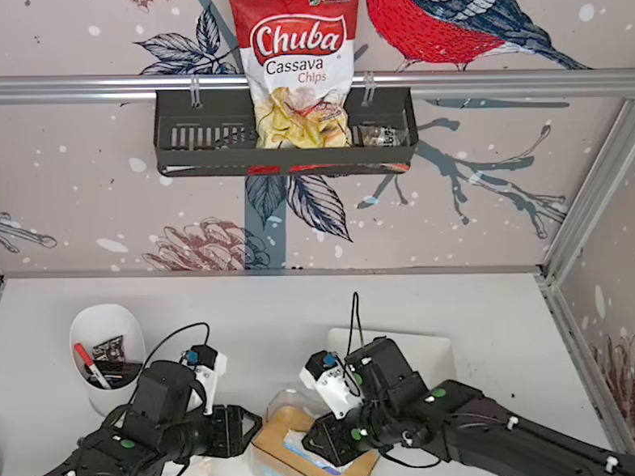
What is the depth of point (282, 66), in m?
0.83
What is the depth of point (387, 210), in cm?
119.1
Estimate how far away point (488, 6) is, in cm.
89.3
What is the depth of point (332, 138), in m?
0.89
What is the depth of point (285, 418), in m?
0.94
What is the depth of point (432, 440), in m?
0.63
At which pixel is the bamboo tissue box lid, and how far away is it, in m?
(281, 419), 0.942 m
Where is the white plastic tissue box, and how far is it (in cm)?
(432, 356), 103.1 cm
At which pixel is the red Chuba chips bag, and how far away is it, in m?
(295, 40), 0.812 m
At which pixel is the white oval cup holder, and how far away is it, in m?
(108, 344), 0.986 m
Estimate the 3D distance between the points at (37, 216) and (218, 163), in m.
0.45
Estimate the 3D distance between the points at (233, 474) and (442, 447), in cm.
41.4
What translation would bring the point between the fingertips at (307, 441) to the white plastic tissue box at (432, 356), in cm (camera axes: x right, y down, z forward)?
23.7, -11.6, 16.4
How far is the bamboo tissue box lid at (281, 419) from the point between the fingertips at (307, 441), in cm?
8.4
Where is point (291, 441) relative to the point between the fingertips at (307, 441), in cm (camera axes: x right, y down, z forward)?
-2.1, 0.7, 3.5
